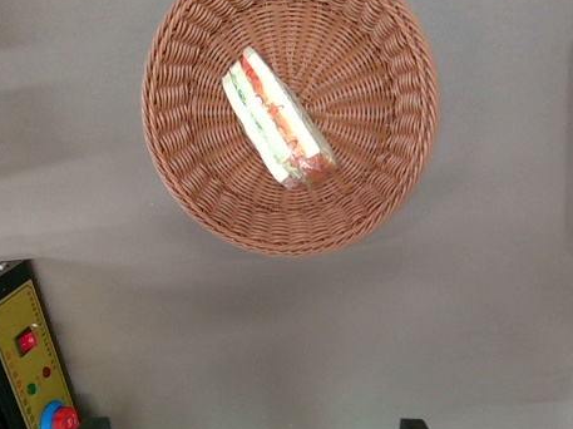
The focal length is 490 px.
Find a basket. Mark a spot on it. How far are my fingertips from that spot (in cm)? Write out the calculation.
Where the fingertips would meet: at (259, 425), depth: about 16.3 cm
Basket: at (290, 220), depth: about 55.6 cm
Forward = object depth - fingertip depth = 55.6 - 16.3 = 39.3 cm
Right of the fingertips: about 0.6 cm
Down from the fingertips: about -10.9 cm
Total distance = sqrt(forward^2 + right^2 + down^2) = sqrt(39.3^2 + 0.6^2 + (-10.9)^2) = 40.8 cm
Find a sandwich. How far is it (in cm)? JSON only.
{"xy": [276, 119], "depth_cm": 44.3}
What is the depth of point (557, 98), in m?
0.51
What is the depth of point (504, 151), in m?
0.54
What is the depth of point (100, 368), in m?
0.67
